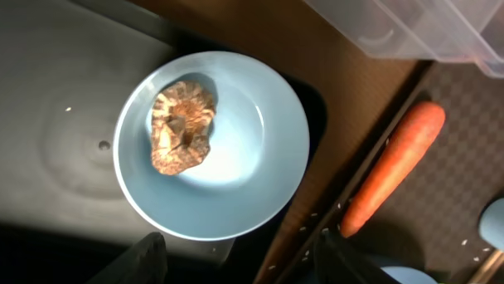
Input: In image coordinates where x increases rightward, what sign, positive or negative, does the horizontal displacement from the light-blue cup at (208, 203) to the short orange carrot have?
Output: Positive.
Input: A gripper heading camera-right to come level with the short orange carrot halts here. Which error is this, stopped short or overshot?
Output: Stopped short.
